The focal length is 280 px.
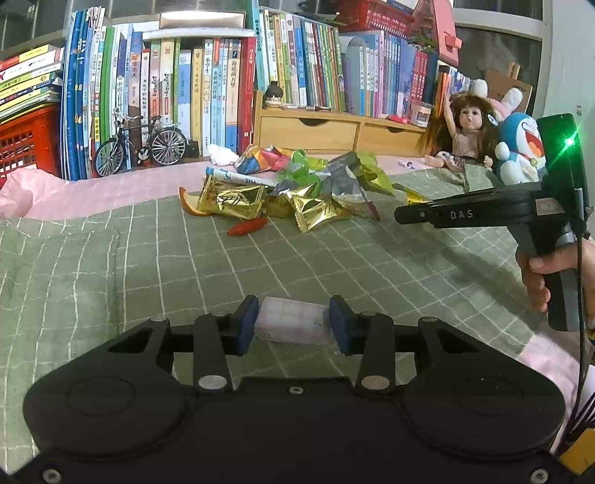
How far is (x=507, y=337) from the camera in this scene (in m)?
0.175

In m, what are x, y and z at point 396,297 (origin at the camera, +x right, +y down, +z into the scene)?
(0.082, 0.051, 0.213)

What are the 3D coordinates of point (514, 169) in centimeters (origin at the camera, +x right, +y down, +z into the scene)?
(47.8, -14.3, 45.6)

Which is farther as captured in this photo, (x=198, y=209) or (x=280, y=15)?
(x=280, y=15)

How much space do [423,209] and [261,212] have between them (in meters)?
0.162

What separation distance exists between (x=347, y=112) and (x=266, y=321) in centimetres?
60.2

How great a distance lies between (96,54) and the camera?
281mm

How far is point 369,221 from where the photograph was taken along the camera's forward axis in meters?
0.318

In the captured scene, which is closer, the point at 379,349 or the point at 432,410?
the point at 432,410

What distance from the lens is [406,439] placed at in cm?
4.1

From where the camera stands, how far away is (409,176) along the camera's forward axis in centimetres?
50.7

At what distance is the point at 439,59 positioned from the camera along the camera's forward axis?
595mm

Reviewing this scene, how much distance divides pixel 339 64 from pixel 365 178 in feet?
1.183

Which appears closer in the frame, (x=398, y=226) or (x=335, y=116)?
(x=398, y=226)

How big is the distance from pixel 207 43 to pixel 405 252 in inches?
18.19

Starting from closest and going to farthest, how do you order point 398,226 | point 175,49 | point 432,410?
point 432,410 < point 398,226 < point 175,49

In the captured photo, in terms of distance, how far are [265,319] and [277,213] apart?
17.8 cm

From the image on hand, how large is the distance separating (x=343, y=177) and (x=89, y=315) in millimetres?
279

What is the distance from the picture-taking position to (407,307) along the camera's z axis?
0.203 meters

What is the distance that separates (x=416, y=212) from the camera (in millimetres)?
234

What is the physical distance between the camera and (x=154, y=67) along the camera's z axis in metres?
0.370

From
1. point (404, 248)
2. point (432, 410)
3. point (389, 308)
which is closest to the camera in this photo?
point (432, 410)

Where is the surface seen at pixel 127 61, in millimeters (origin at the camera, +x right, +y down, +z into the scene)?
(-275, -283, 329)
